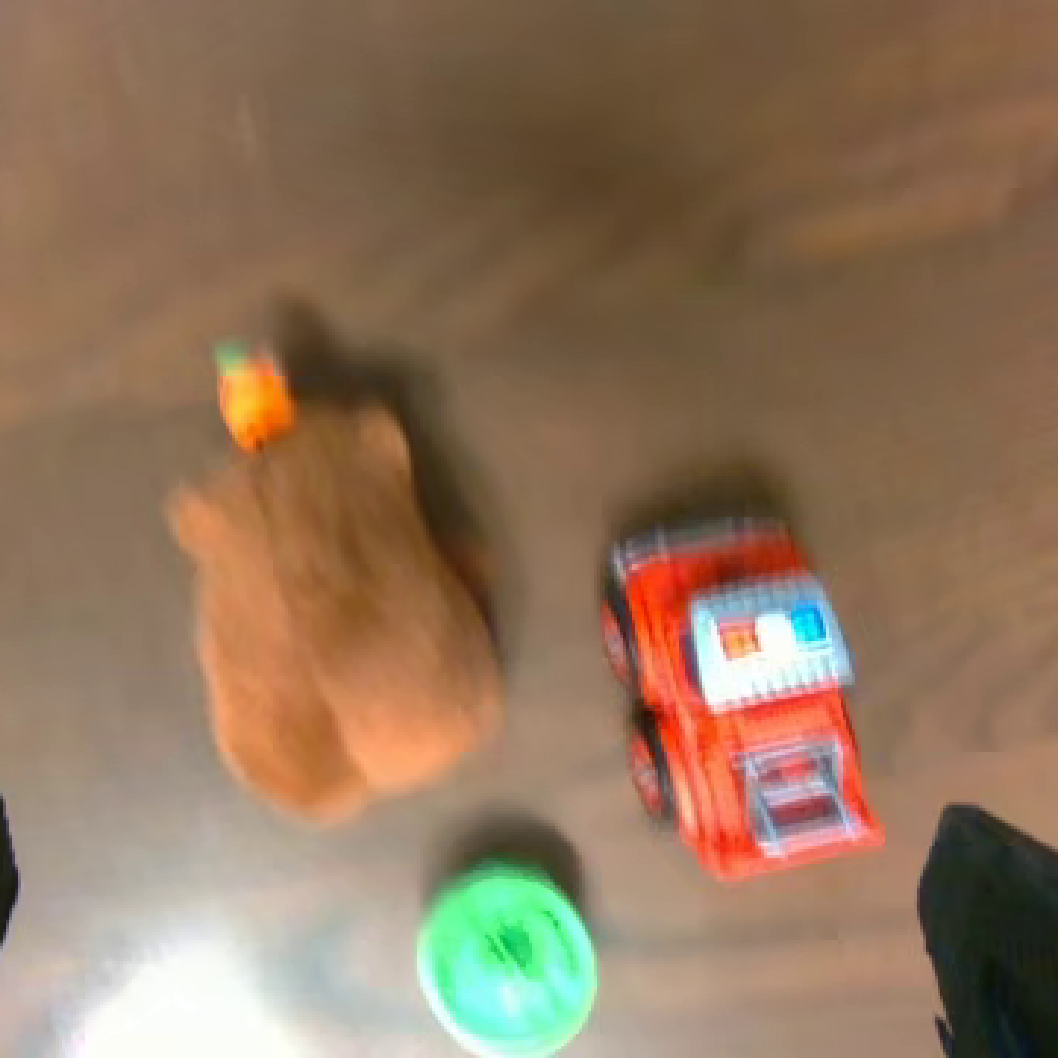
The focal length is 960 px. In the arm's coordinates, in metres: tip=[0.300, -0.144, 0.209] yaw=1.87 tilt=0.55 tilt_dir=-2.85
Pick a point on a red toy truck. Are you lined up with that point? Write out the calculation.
Red toy truck: pixel (727, 645)
Going straight down, the gripper lands at: (450, 727)
Offset right in the picture ≈ 0.072 m
Offset up in the picture ≈ 0.022 m
Picture right, in the arm's axes = (cos(yaw), sin(yaw)) = (cos(1.87), sin(1.87)) = (-0.295, 0.956)
Picture up, in the arm's axes = (-sin(yaw), cos(yaw)) = (-0.956, -0.295)
Move = offset right · picture right + offset up · picture up = 0.072 · (-0.295, 0.956) + 0.022 · (-0.956, -0.295) = (-0.042, 0.062) m
New position = tip + move = (0.300, -0.144) + (-0.042, 0.062) = (0.258, -0.082) m
Distance to move = √((-0.042)² + 0.062²) = 0.075 m
Lined up (within 0.02 m)? 0.075 ≥ 0.02, so no
